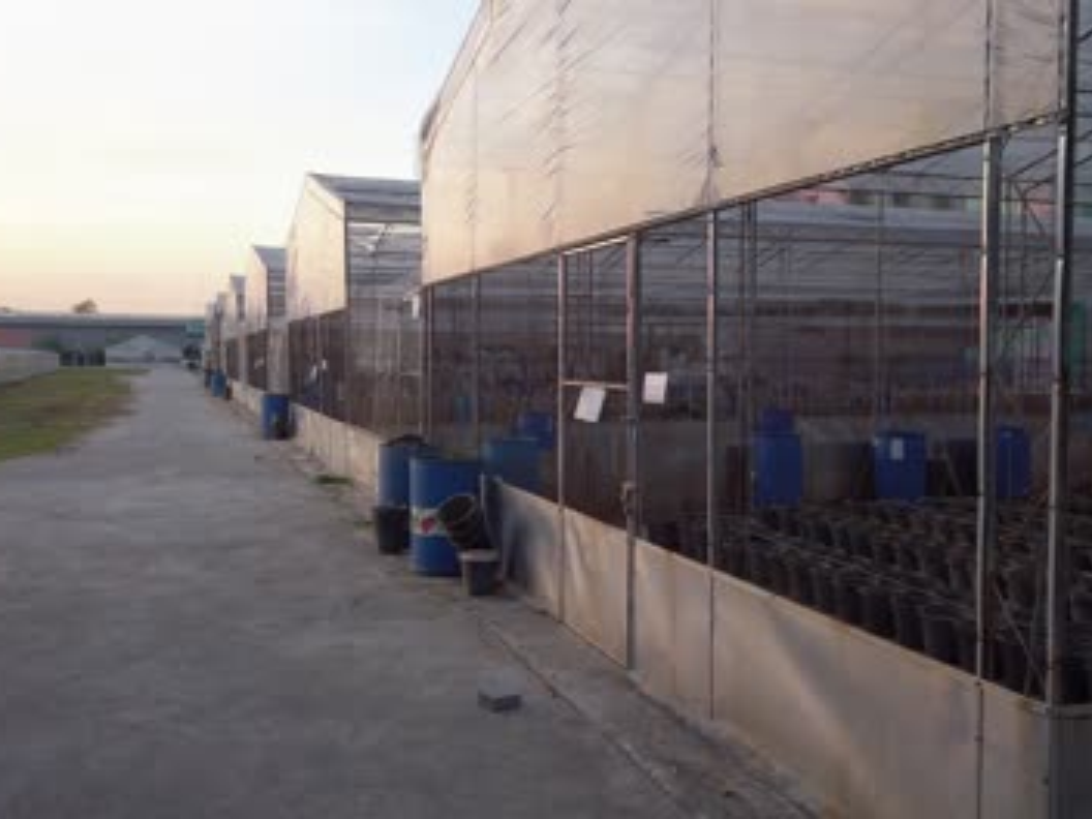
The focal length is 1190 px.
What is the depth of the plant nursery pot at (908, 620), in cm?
549.2
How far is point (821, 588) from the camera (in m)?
6.281
